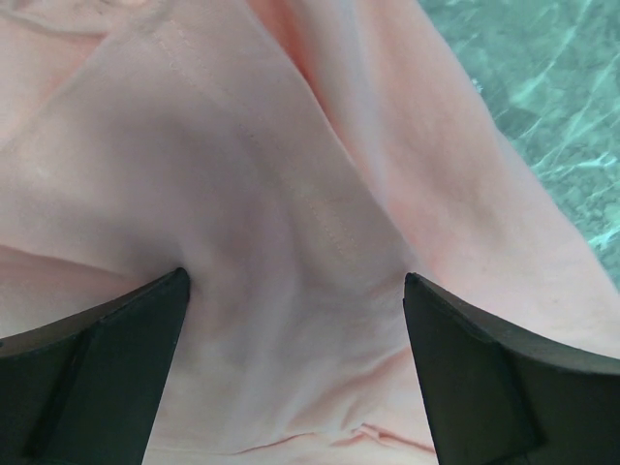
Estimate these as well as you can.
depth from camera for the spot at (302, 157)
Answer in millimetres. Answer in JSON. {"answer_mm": 142}
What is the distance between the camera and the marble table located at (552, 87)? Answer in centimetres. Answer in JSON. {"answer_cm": 17.1}
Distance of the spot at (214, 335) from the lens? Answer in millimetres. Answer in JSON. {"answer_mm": 158}
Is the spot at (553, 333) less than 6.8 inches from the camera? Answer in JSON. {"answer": false}
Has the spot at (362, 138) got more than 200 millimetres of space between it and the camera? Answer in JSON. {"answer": false}
